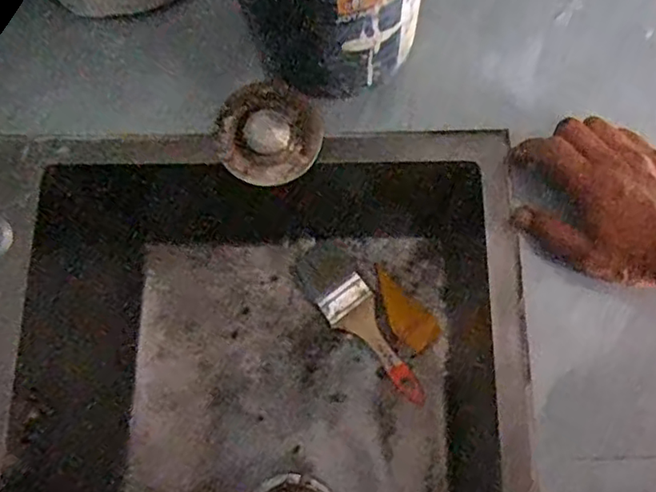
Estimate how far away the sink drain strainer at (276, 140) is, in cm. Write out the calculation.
Opposite edges: (215, 134), (324, 134)
True span: about 8.7 cm
Apparent span = 324 - 215 = 109 px
Focal length: about 610 px
Depth = focal length * true span / apparent span = 610 * 8.7 / 109 = 48.7 cm
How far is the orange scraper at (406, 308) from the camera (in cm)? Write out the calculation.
Opposite edges: (376, 269), (440, 334)
True span: about 10.0 cm
Apparent span = sqrt((440 - 376)^2 + (334 - 269)^2) = 91 px
Depth = focal length * true span / apparent span = 610 * 10.0 / 91 = 67.0 cm
